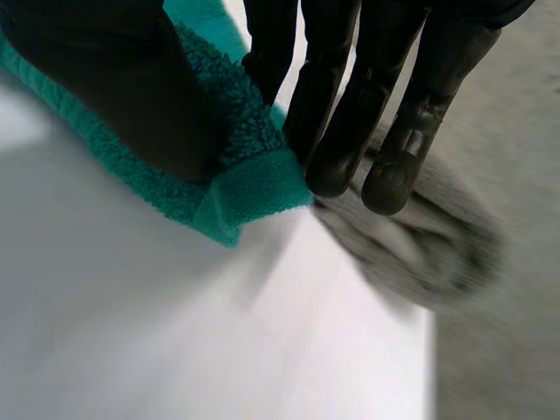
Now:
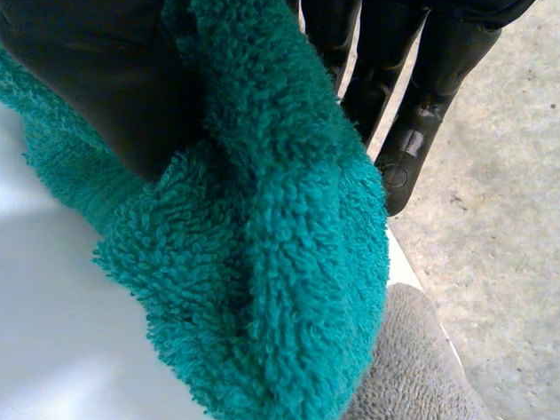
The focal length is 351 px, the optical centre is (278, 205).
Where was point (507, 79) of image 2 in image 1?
out of view
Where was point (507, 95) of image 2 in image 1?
out of view
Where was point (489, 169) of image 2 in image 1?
out of view
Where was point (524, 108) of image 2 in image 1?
out of view
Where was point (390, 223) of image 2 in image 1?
hidden
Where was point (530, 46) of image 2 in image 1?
out of view
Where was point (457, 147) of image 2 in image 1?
out of view
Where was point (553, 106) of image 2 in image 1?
out of view
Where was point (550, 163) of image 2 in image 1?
out of view
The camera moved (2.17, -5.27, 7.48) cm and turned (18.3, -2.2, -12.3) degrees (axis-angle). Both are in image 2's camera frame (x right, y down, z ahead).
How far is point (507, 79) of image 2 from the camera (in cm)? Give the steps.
Same point in image 1: out of view, so can't triangulate
Depth by eye ≈ 46.6 cm
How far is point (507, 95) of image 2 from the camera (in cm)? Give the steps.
Same point in image 1: out of view, so can't triangulate
Depth by eye ≈ 46.8 cm
